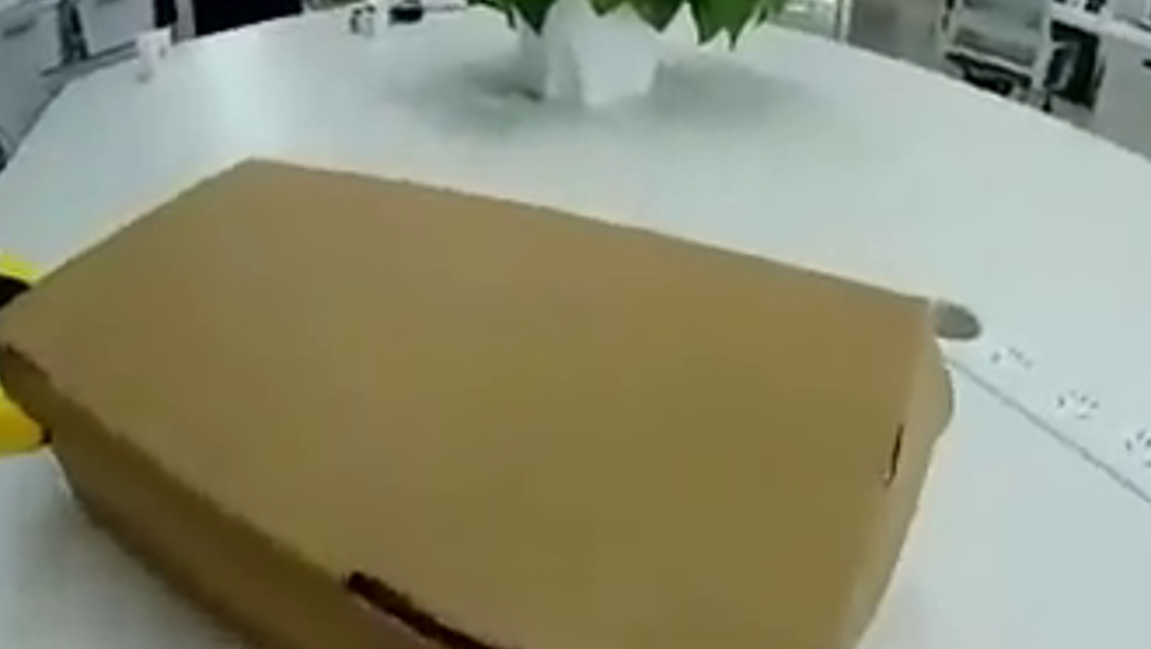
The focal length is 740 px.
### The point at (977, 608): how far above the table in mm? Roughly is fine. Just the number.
0

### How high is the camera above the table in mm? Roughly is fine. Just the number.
195

